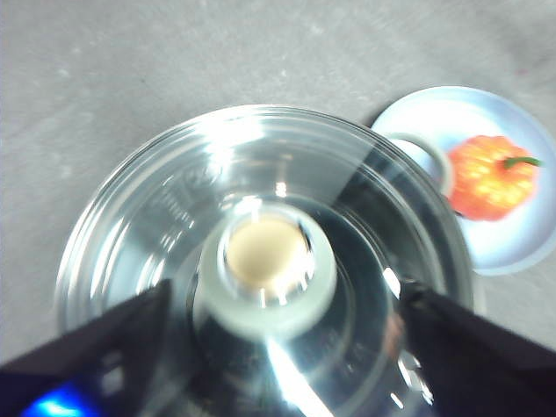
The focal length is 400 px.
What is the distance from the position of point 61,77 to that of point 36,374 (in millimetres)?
468

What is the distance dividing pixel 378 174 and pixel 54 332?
0.309m

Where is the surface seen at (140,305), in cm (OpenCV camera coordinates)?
(-3.6, 2.6, 10.7)

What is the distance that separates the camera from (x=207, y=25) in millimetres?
486

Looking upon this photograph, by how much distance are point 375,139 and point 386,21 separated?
0.296m

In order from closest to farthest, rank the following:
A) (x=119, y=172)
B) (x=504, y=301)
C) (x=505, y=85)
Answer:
(x=119, y=172) → (x=504, y=301) → (x=505, y=85)

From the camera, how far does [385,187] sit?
273 millimetres

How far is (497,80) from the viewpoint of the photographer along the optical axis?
0.456 metres

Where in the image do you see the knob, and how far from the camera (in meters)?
(264, 273), 0.181 meters

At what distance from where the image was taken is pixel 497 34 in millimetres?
480

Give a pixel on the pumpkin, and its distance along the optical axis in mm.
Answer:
(493, 177), 344 mm

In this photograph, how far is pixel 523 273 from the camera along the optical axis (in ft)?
1.228

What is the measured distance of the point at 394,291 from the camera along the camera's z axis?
281 mm

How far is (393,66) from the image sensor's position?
465 mm

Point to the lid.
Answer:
[157, 226]

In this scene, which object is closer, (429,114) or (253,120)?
(253,120)

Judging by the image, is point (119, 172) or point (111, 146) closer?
point (119, 172)

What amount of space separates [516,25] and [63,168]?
1.798 ft

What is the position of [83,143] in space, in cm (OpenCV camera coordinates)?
(-20.4, -6.9, 42.7)

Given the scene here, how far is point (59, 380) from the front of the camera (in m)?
0.076
